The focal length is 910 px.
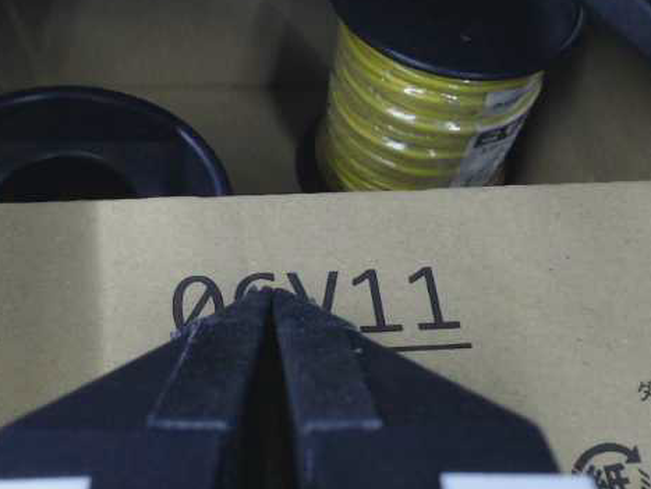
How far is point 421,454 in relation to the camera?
0.288 ft

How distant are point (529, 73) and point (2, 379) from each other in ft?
0.618

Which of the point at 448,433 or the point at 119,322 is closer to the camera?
the point at 448,433

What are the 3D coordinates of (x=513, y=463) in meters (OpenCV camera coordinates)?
(0.018, 0.021, 0.085)

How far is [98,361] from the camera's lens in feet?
0.463

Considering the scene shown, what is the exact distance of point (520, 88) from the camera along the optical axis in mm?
279

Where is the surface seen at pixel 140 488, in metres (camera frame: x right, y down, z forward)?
(-0.017, 0.022, 0.082)

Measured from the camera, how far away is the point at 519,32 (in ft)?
0.930

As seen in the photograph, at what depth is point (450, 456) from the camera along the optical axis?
0.285ft

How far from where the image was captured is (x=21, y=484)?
8.2 centimetres

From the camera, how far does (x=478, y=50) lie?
10.84 inches

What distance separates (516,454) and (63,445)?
0.148ft

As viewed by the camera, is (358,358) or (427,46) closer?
(358,358)

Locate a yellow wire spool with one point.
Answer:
(435, 89)

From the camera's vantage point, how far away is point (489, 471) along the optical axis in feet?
0.276

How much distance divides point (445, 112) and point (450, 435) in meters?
0.197
